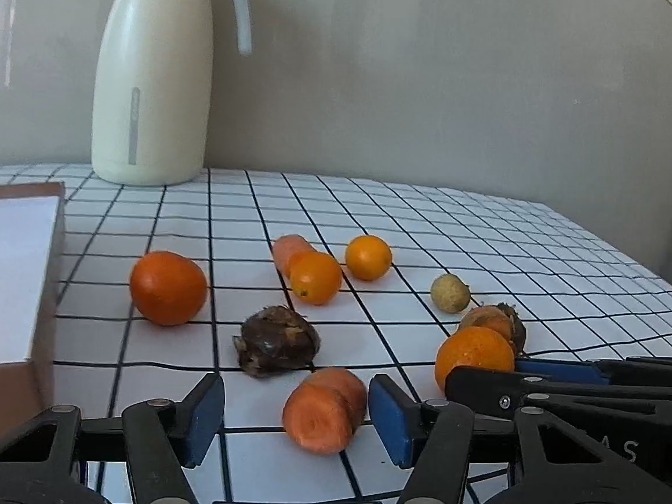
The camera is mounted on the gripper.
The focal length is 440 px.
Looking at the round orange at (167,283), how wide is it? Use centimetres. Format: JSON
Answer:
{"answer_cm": 4.2}
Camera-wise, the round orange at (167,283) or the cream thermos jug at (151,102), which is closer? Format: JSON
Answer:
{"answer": "round orange"}
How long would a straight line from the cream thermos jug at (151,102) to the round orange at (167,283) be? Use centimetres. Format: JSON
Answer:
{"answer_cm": 27.3}
